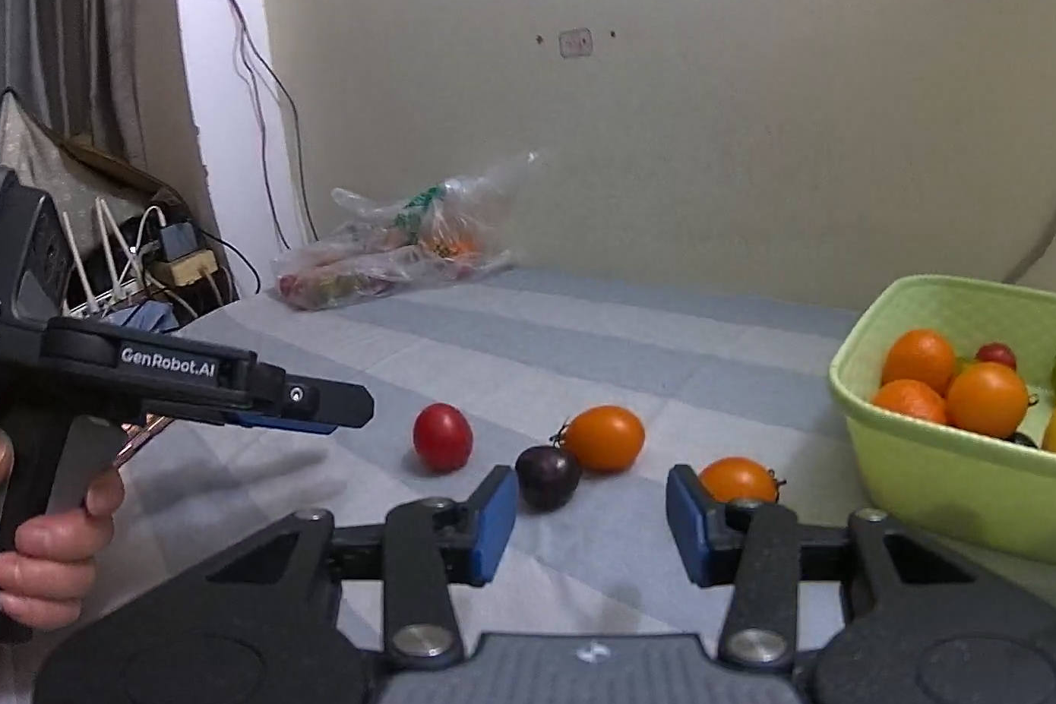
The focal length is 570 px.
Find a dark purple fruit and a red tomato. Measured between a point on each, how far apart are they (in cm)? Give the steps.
Dark purple fruit: pixel (549, 476), depth ≈ 22.5 cm
Red tomato: pixel (443, 436), depth ≈ 25.7 cm
Offset across the image ≈ 5.3 cm
Depth offset = 25.7 - 22.5 = 3.2 cm
Total distance = √(offset across the image² + depth offset²) = √(5.3² + 3.2²) = 6.2 cm
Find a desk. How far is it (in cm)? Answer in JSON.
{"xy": [677, 345], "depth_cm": 37.1}
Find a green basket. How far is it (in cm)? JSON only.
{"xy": [981, 502], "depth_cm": 15.5}
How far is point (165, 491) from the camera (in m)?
0.267
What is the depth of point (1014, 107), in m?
0.277
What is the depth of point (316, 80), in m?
0.674
